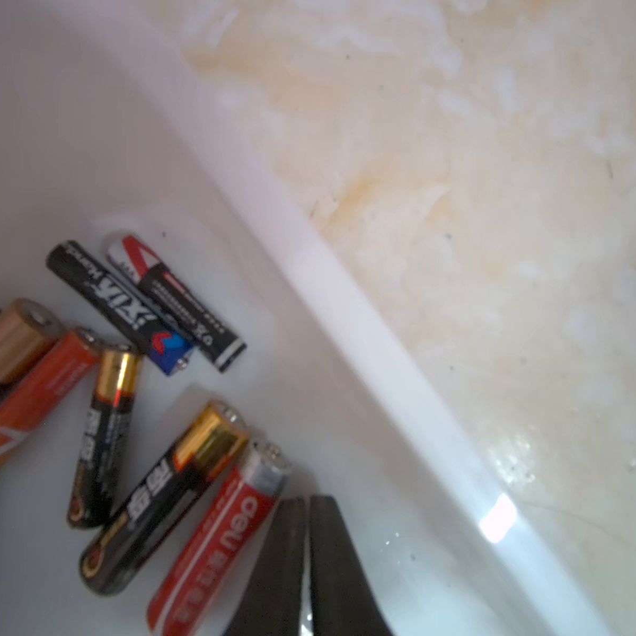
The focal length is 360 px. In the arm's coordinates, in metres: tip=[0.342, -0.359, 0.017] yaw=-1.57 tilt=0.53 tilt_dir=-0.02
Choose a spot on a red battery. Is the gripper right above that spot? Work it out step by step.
Red battery: pixel (224, 534)
Going straight down, the gripper lands at: (302, 515)
Error right in the image ≈ -0.019 m
Error up in the image ≈ 0.000 m
Image right, in the arm's axes = (cos(yaw), sin(yaw)) = (cos(-1.57), sin(-1.57)) = (0.001, -1.000)
Image up, in the arm's axes = (-sin(yaw), cos(yaw)) = (1.000, 0.001)
Move = error right × image right + error up × image up = -0.019 × (0.001, -1.000) + 0.000 × (1.000, 0.001) = (0.000, 0.019) m
New position = tip + move = (0.342, -0.359) + (0.000, 0.019) = (0.342, -0.340) m
Length of the move = √(0.000² + 0.019²) = 0.019 m
Lined up (within 0.02 m)? 0.019 < 0.02, so yes
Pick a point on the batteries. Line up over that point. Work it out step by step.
Batteries: pixel (115, 434)
Going straight down, the gripper lands at: (302, 515)
Error right in the image ≈ -0.049 m
Error up in the image ≈ 0.021 m
Image right, in the arm's axes = (cos(yaw), sin(yaw)) = (cos(-1.57), sin(-1.57)) = (0.001, -1.000)
Image up, in the arm's axes = (-sin(yaw), cos(yaw)) = (1.000, 0.001)
Move = error right × image right + error up × image up = -0.049 × (0.001, -1.000) + 0.021 × (1.000, 0.001) = (0.021, 0.049) m
New position = tip + move = (0.342, -0.359) + (0.021, 0.049) = (0.363, -0.310) m
Length of the move = √(0.021² + 0.049²) = 0.053 m
Lined up already (within 0.02 m)? 0.053 ≥ 0.02, so no
